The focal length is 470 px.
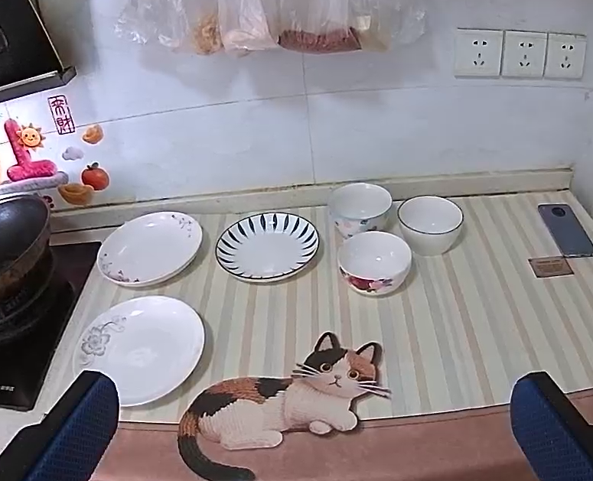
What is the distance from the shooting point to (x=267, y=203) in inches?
36.65

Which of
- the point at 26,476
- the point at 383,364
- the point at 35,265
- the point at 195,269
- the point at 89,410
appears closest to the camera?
the point at 26,476

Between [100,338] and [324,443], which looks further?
[100,338]

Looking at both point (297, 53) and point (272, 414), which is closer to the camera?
point (272, 414)

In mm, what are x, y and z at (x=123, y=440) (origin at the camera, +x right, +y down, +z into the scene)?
(-231, 263, 558)

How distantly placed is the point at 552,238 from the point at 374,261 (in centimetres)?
35.6

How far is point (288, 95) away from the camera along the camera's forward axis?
79.9 centimetres

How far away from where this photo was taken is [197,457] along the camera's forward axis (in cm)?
53.6

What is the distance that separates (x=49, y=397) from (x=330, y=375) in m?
0.423

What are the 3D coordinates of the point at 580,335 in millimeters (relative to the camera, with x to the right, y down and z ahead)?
(424, 143, 610)

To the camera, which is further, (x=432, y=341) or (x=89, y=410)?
(x=432, y=341)

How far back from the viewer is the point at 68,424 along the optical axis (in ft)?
0.291

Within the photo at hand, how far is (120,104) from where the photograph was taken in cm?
80.1

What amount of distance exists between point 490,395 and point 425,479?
0.147 m

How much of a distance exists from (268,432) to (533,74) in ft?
2.433

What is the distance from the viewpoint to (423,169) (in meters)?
0.892

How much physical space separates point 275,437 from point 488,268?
445 mm

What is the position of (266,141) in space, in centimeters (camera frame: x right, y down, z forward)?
(-5.5, -18.1, 85.7)

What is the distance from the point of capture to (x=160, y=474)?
0.518 meters

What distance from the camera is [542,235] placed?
2.604 ft

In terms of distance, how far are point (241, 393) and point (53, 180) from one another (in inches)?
24.41

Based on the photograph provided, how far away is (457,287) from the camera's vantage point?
2.376 feet

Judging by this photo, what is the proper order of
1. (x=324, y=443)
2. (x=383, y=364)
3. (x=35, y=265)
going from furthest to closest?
(x=35, y=265)
(x=383, y=364)
(x=324, y=443)
